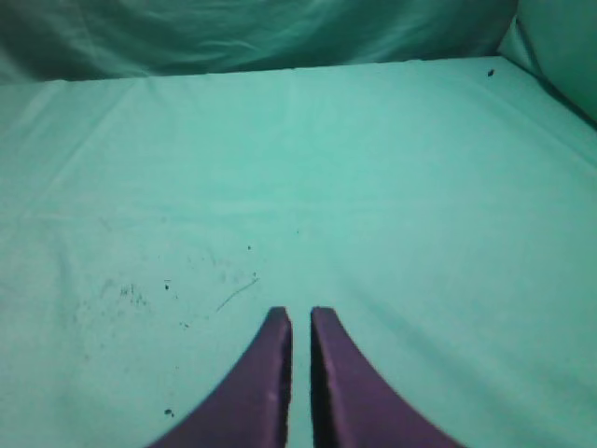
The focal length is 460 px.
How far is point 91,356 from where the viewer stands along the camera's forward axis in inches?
11.15

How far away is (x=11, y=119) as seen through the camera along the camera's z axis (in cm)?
62.1

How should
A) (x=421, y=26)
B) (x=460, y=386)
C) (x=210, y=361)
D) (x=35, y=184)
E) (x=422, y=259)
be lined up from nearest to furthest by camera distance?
(x=460, y=386) < (x=210, y=361) < (x=422, y=259) < (x=35, y=184) < (x=421, y=26)

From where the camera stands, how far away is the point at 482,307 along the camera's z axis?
0.954ft

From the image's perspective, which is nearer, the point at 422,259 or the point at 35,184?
the point at 422,259

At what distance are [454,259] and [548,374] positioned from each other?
99 millimetres

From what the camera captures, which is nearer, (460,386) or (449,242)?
(460,386)

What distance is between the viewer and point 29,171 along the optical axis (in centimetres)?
49.1

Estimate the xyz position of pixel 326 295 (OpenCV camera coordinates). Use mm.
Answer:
(17, 60, 309)

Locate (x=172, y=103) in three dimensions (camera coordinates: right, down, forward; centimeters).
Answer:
(-17.2, -13.9, 61.5)

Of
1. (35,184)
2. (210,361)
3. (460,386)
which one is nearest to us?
(460,386)

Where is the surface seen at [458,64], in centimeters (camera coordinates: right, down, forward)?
(22.0, -19.8, 64.2)

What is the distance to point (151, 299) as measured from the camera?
319mm

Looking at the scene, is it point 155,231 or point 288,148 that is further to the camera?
point 288,148

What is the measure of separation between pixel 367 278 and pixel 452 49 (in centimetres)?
50.2

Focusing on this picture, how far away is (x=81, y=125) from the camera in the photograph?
0.581 meters

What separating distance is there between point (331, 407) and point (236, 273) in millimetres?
263

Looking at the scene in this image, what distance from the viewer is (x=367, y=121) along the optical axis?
52.1cm

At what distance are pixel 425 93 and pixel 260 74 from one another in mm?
244

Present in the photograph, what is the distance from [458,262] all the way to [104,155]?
38.6 cm

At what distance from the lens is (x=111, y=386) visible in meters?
0.264

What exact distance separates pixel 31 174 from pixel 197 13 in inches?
13.67

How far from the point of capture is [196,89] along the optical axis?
649 millimetres
